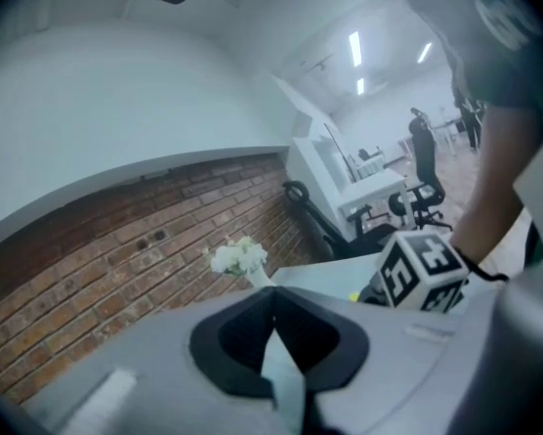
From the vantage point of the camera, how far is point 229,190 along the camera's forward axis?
74.7cm

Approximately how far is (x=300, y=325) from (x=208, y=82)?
1208mm

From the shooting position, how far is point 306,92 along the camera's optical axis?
9.471ft

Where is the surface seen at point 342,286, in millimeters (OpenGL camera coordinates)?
(240, -235, -449)

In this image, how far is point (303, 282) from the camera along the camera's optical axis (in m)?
0.581

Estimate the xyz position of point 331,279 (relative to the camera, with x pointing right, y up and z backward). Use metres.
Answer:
(0.227, -0.232, -0.514)

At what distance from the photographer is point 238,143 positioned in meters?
0.735

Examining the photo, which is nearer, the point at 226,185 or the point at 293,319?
the point at 293,319

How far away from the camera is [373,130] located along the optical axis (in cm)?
395.9

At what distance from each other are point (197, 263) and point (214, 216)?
0.722 ft

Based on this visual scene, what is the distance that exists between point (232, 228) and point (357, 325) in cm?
67.6

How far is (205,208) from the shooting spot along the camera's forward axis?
2.039ft

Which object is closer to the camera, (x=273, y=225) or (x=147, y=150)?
(x=147, y=150)

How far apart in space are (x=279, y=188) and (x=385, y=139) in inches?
206.42

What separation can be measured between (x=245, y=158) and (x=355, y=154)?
196.76 inches

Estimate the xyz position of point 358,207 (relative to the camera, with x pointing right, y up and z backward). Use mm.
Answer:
(794, 87, -1235)

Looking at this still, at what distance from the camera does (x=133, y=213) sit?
0.408 m

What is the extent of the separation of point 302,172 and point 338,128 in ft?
15.219

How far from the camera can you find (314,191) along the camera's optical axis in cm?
125.6

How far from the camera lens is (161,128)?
1.438 ft

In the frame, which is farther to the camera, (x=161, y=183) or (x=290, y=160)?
(x=290, y=160)

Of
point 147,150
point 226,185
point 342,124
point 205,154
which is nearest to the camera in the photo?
point 147,150

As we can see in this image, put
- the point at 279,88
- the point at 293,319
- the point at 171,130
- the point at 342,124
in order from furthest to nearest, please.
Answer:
the point at 342,124 > the point at 279,88 > the point at 171,130 > the point at 293,319
